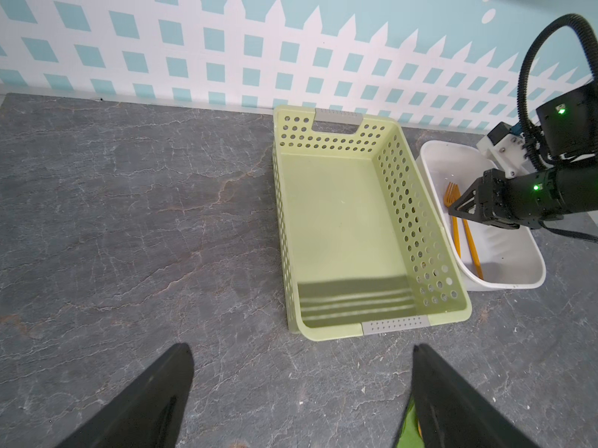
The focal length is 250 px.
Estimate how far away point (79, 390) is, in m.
0.241
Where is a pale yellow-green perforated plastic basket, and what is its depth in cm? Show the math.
Pixel: (371, 276)
Opposite edges: (360, 115), (381, 332)
Size in pixels = sqrt((381 - 360)^2 + (332 - 115)^2) = 218 px
Actual size ≈ 29.8 cm
Depth = focal length * actual size / size in pixels = 250 * 29.8 / 218 = 34.2 cm
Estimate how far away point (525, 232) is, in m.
0.401
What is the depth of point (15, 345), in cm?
24.4
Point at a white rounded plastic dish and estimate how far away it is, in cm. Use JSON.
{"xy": [449, 162], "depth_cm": 48.7}
